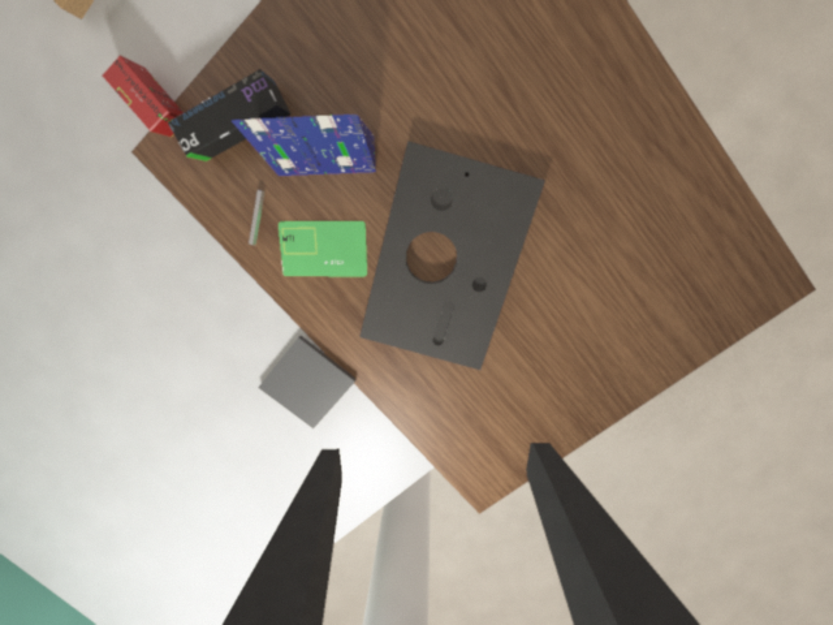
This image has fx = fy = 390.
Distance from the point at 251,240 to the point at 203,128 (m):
0.102
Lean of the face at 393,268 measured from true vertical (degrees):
90
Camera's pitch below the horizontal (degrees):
75
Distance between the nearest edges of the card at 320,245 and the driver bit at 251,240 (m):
0.018
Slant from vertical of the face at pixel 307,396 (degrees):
90
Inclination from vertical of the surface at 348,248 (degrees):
90
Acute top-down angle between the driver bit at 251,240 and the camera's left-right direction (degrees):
74
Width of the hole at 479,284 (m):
0.014
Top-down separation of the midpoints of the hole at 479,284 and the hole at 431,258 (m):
0.053
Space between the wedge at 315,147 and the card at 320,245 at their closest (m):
0.043
